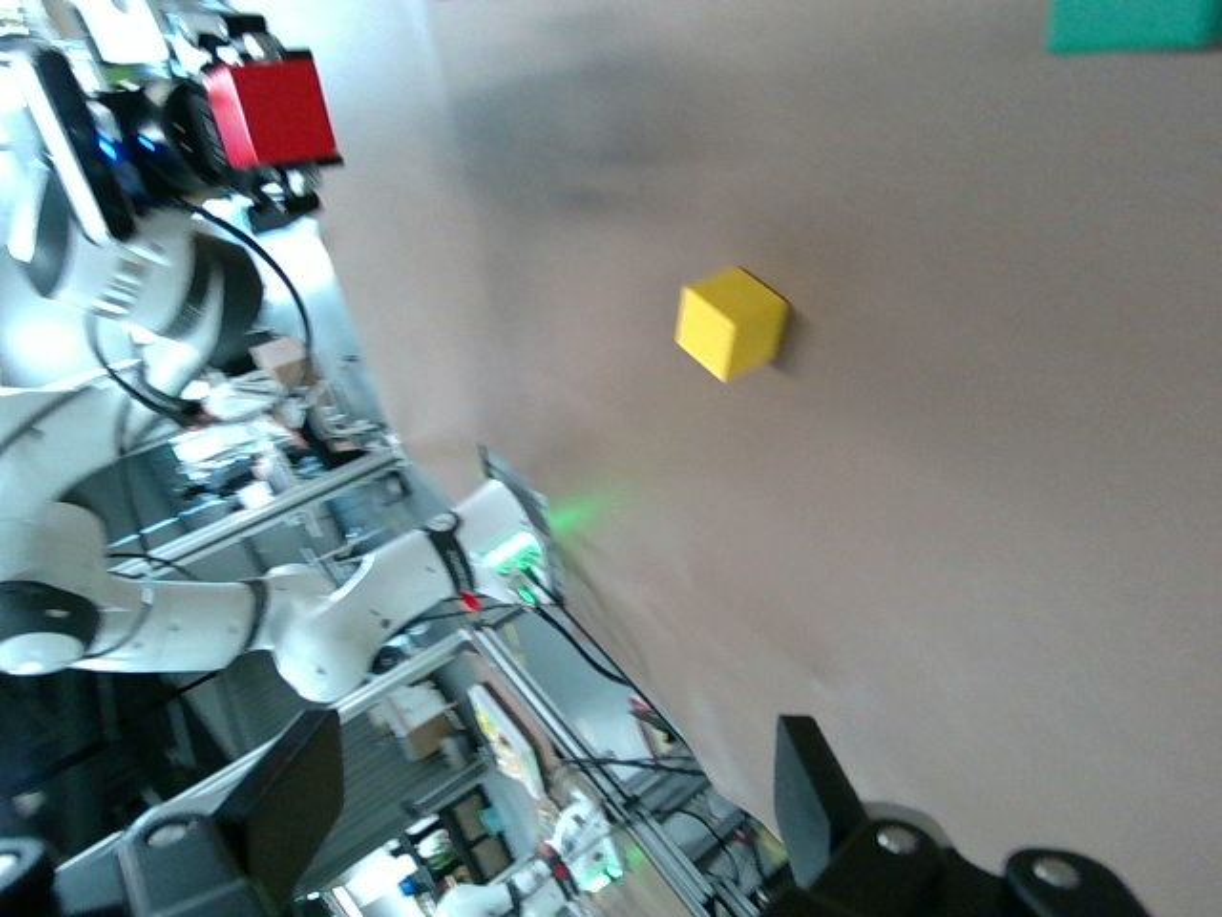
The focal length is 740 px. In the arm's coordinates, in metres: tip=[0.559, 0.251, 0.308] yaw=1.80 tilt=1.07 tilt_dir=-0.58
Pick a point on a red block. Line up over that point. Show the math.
Red block: pixel (270, 106)
Going straight down, the gripper lands at: (1182, 287)
Offset right in the image ~ -0.382 m
Offset up in the image ~ 0.019 m
Image right, in the arm's axes = (cos(yaw), sin(yaw)) = (cos(1.80), sin(1.80)) = (-0.227, 0.974)
Image up, in the arm's axes = (-sin(yaw), cos(yaw)) = (-0.974, -0.227)
Move = offset right * image right + offset up * image up = -0.382 * (-0.227, 0.974) + 0.019 * (-0.974, -0.227) = (0.068, -0.376) m
Goal = tip + move = (0.559, 0.251) + (0.068, -0.376) = (0.627, -0.125) m
Length of the move = sqrt(0.068**2 + (-0.376)**2) = 0.382 m
Lined up before moving (within 0.02 m)? 0.382 >= 0.02, so no
